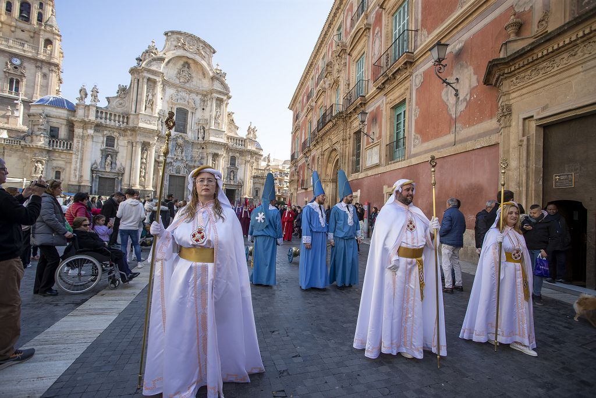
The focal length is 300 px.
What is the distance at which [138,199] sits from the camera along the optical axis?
793cm

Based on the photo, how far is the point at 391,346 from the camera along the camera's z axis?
325 cm

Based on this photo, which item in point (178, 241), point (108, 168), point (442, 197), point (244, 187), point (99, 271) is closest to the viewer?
point (178, 241)

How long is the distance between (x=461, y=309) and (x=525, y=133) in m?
4.92

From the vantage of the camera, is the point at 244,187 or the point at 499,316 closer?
the point at 499,316

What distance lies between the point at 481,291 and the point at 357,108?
47.7 ft

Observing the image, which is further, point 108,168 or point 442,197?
point 108,168

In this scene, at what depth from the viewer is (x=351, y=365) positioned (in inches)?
120

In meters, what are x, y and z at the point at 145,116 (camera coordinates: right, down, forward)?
(-16.50, -8.96, 32.22)

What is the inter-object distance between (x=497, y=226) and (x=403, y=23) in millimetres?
12420

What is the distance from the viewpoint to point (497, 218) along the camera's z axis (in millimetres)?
3941

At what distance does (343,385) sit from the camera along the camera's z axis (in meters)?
2.69

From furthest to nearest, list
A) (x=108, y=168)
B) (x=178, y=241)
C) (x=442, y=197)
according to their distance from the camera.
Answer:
(x=108, y=168)
(x=442, y=197)
(x=178, y=241)

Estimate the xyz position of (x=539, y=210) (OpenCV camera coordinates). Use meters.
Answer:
(4.60, 0.22, 5.66)

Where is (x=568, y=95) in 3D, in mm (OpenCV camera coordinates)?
(5629, -2153, 6176)

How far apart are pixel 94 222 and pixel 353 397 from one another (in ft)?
23.5

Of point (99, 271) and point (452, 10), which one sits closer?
point (99, 271)

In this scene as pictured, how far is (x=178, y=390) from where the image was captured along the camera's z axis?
2.34 meters

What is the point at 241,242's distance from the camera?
271 centimetres

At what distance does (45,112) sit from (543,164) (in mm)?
39958

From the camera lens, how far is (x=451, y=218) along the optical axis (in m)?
6.19

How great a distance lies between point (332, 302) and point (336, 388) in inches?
103

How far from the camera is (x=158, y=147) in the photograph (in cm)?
3378
